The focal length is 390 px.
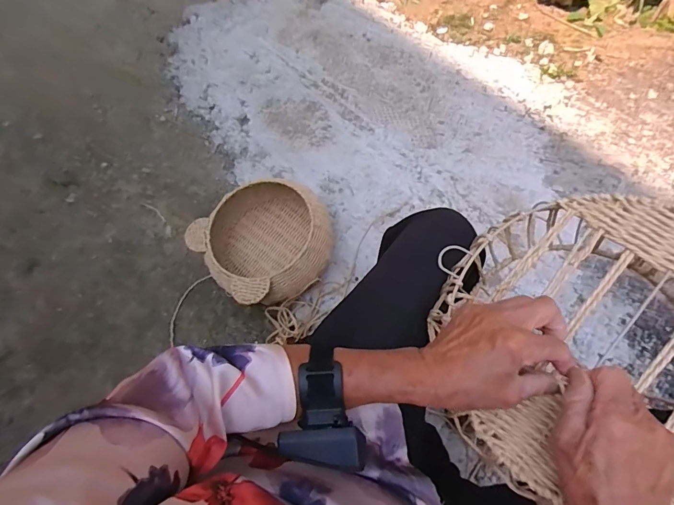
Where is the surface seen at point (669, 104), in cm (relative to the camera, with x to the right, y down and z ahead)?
(101.8, -45.4, 118.0)

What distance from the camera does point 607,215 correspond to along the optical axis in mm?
371

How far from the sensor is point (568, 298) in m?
0.921

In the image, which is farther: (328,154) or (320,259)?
(328,154)

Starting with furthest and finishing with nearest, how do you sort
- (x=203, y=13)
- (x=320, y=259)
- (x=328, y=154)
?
(x=203, y=13)
(x=328, y=154)
(x=320, y=259)

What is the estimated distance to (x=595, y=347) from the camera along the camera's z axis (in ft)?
2.852

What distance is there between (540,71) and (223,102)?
1038 millimetres

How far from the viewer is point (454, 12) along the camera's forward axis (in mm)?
1433

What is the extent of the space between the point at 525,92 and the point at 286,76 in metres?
0.773

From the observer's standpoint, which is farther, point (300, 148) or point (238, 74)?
point (238, 74)

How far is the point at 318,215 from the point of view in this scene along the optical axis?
875 millimetres

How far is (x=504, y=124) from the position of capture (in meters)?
1.163

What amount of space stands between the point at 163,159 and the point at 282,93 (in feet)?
1.408

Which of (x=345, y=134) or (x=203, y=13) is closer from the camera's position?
(x=345, y=134)

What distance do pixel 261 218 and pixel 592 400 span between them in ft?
2.820

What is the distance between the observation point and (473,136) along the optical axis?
1.148m

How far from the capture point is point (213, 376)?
0.301 metres

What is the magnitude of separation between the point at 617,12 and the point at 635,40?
13.3 cm

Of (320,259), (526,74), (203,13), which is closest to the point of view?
(320,259)

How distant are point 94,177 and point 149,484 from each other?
1.138 meters

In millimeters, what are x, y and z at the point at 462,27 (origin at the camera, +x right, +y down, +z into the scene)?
(453, -811, 1388)

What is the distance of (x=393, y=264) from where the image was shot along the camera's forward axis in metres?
0.454

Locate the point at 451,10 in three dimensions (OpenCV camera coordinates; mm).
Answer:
(428, -907, 1442)
